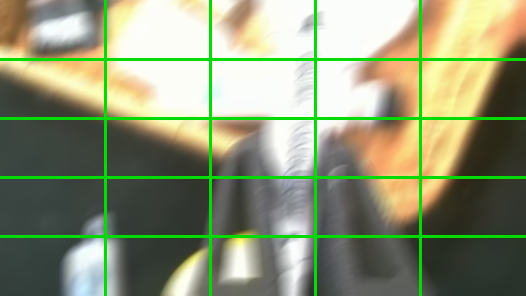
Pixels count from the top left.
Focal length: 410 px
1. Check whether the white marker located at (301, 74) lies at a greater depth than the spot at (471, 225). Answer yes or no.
no
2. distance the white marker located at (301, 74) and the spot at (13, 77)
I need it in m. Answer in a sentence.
The distance of the white marker located at (301, 74) from the spot at (13, 77) is about 0.375 m.
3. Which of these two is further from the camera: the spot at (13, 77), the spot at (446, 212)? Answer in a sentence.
Comparing the spot at (13, 77) with the spot at (446, 212), the object at greater depth is the spot at (13, 77).
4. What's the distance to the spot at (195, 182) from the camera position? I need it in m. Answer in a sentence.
The depth of the spot at (195, 182) is 0.301 m.
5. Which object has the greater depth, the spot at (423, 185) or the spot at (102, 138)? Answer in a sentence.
Of the two, the spot at (423, 185) and the spot at (102, 138), the farther is the spot at (102, 138).
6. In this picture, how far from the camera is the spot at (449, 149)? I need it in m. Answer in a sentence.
From the lens, the spot at (449, 149) is about 0.190 m away.
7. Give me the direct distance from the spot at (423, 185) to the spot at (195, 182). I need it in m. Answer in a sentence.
Between the spot at (423, 185) and the spot at (195, 182), the distance is 0.166 m.
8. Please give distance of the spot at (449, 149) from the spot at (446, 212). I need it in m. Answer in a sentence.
The spot at (449, 149) and the spot at (446, 212) are 0.072 m apart.
